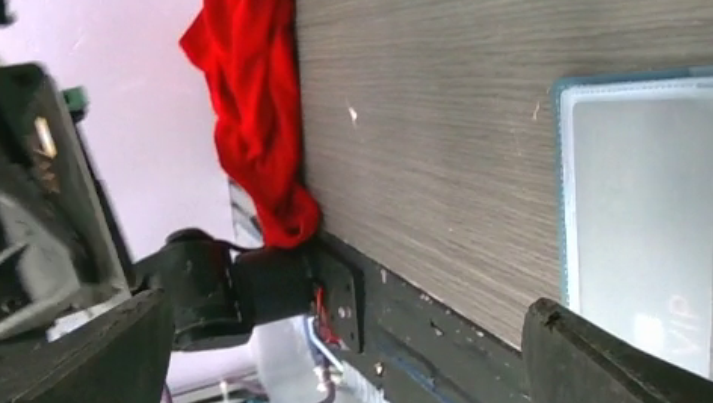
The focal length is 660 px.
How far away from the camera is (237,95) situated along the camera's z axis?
53.2 centimetres

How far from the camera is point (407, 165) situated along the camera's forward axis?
0.38 meters

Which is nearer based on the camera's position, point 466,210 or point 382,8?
point 466,210

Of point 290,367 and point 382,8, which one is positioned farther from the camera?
point 290,367

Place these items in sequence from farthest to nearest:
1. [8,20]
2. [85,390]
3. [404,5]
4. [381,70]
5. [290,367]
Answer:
[290,367] > [381,70] > [404,5] > [8,20] > [85,390]

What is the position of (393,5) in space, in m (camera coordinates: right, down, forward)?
(0.020, -0.107, 0.362)

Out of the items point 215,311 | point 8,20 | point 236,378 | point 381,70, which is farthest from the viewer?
point 236,378

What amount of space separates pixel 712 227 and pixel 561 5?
0.345 ft

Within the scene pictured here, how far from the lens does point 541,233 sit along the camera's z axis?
0.28 metres

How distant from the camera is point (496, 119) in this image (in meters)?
0.29

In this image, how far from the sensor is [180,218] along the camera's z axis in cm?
81.4

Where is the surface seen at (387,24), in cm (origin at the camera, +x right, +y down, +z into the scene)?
(1.8, -9.9, 37.3)

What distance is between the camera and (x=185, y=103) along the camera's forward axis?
78.1 cm

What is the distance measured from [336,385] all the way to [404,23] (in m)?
0.34

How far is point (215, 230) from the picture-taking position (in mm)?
835

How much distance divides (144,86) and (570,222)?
24.84 inches

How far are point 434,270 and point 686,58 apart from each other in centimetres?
20.1

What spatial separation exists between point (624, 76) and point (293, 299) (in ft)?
1.20

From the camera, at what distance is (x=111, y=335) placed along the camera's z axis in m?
0.11

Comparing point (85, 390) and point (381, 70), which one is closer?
point (85, 390)

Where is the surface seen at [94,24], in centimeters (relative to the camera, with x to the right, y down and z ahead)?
(-28.7, -19.3, 72.2)

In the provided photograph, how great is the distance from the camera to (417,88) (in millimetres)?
355

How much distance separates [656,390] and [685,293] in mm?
120
